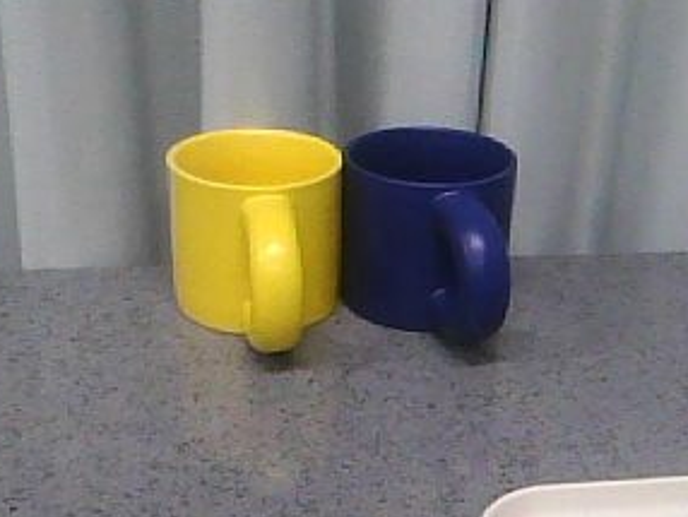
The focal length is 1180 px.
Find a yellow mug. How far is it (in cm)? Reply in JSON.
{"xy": [256, 191], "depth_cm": 56.1}
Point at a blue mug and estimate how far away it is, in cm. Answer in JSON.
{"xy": [426, 191], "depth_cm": 56.6}
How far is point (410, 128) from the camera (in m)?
0.638
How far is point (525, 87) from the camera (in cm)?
63.4
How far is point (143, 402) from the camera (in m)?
0.541
